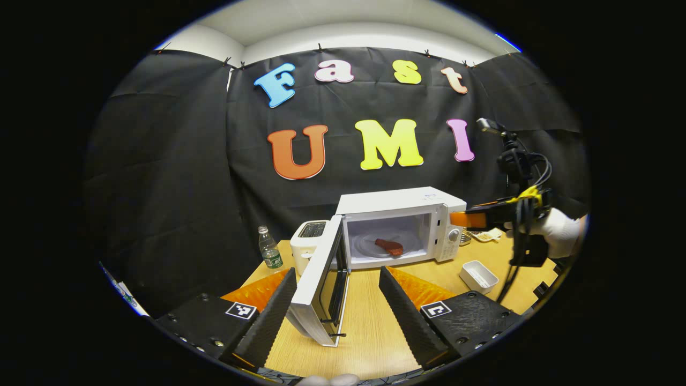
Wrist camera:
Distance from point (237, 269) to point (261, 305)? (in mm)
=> Around 892 millimeters.
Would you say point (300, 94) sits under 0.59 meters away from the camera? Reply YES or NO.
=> NO.
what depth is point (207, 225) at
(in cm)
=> Around 60.8 centimeters.
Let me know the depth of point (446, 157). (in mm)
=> Around 792 millimeters.
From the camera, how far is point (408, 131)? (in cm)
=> Around 79.5 centimeters.
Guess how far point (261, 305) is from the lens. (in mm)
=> Around 78 millimeters.
